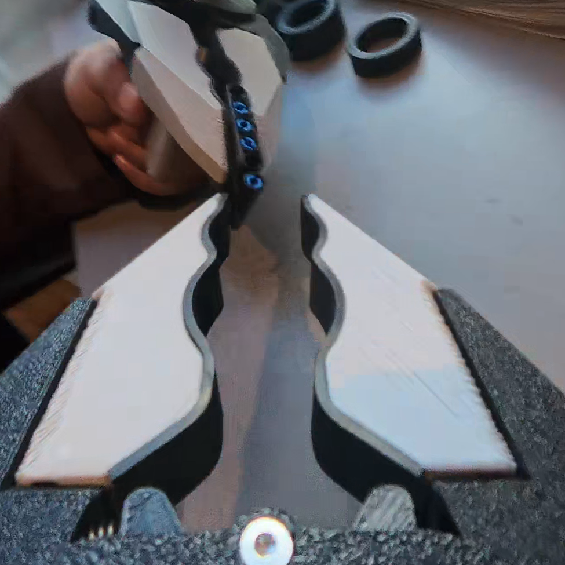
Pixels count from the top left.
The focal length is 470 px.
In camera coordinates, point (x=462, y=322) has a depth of 3.6 inches.
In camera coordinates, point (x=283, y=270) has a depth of 9.0 inches.
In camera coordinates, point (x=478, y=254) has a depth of 7.6 inches.
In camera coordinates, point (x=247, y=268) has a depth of 9.4 inches.
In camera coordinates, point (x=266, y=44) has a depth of 8.5 inches.
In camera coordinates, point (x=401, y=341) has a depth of 3.4 inches.
